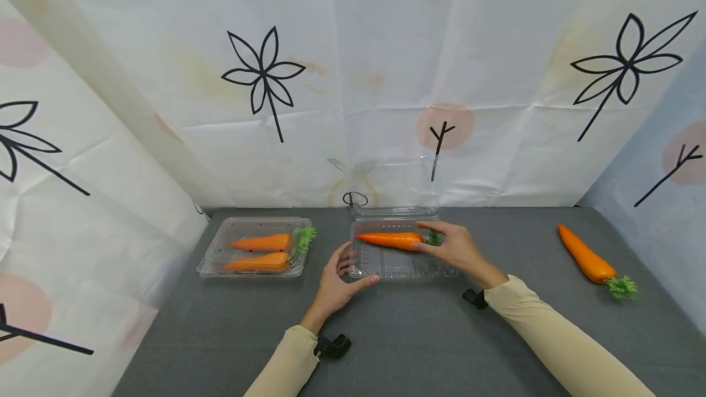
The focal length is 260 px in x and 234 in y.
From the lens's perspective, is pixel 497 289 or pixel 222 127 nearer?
pixel 497 289

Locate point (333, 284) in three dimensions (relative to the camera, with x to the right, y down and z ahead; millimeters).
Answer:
(-38, 176, 472)

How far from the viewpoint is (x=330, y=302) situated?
45.0 cm

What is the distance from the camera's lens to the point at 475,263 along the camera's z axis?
1.407 feet

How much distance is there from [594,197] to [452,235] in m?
0.475

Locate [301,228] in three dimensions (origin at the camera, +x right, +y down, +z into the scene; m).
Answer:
(-0.118, 0.075, 0.567)

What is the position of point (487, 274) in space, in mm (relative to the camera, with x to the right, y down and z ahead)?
(214, 137, 417)

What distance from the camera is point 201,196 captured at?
712 mm

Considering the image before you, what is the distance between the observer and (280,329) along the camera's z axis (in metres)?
0.484

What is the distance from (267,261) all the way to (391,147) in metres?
0.386

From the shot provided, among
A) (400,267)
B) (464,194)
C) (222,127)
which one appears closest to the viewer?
(222,127)

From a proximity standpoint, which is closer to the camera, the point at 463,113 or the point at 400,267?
the point at 463,113

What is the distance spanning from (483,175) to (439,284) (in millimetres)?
293

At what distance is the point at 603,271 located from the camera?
0.500 metres

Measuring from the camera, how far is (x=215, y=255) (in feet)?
1.837

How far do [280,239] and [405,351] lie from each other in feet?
1.158

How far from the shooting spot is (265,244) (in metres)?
0.596

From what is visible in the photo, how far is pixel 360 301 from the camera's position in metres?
0.516

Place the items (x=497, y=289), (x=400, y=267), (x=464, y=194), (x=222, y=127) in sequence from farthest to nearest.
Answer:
(x=464, y=194)
(x=400, y=267)
(x=222, y=127)
(x=497, y=289)

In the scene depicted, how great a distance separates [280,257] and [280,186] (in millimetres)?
208

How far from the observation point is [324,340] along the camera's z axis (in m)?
0.431

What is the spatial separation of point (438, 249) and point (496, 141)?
283 mm

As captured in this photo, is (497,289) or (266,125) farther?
(266,125)
